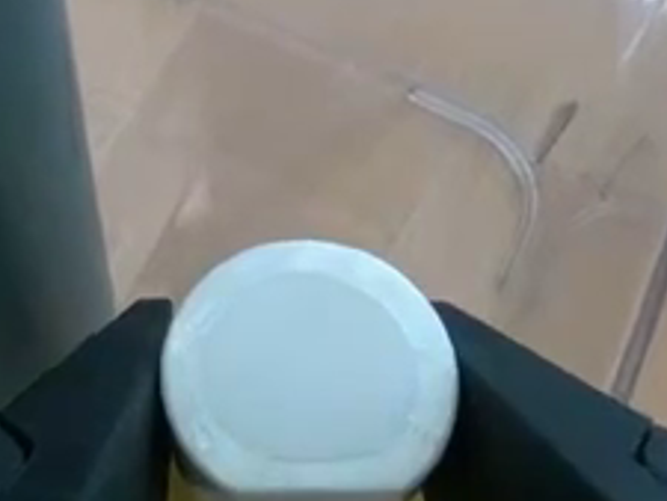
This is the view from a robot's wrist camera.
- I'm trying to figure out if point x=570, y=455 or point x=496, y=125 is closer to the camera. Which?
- point x=570, y=455
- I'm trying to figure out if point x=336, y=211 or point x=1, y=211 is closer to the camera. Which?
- point x=1, y=211
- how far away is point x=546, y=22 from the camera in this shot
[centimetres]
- approximately 25.9 cm
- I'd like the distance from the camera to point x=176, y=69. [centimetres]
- approximately 23.6 cm
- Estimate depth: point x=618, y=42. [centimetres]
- approximately 25.9 cm
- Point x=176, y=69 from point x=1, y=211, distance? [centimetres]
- approximately 14.1 cm
